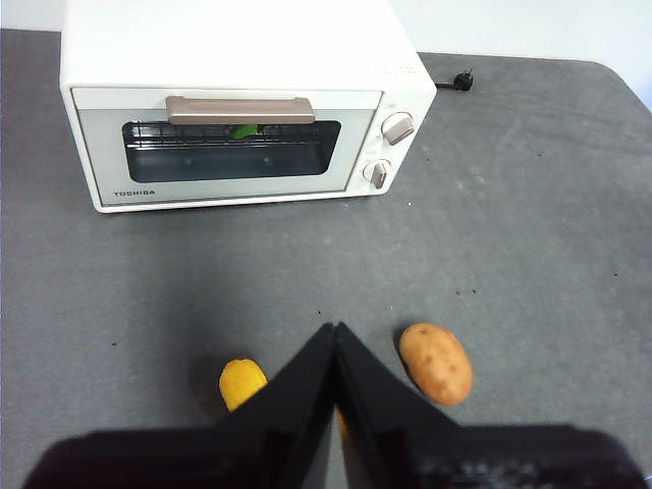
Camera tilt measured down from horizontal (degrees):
53
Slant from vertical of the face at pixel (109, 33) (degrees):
89
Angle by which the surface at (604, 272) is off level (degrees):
0
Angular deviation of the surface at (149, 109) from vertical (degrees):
3
